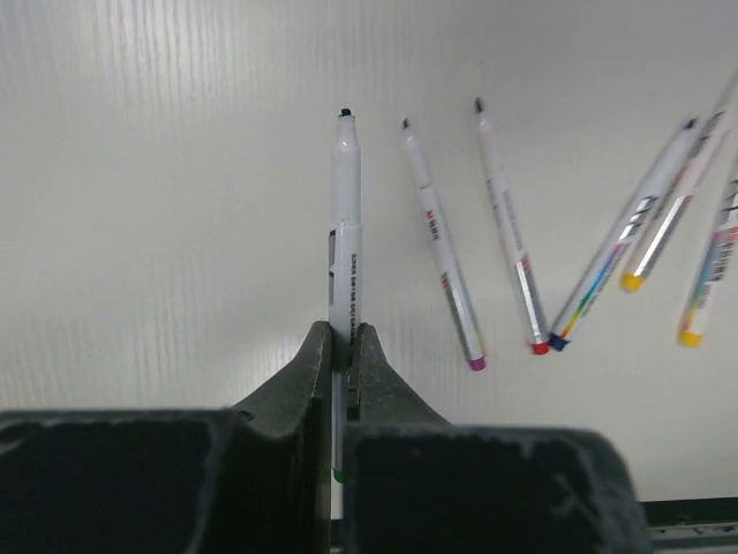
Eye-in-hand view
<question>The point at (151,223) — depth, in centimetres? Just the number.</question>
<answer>21.4</answer>
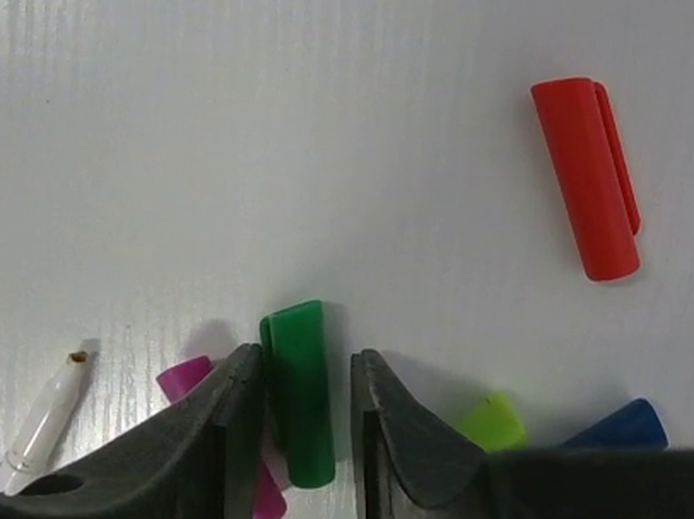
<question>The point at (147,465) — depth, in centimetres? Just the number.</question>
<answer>8.2</answer>
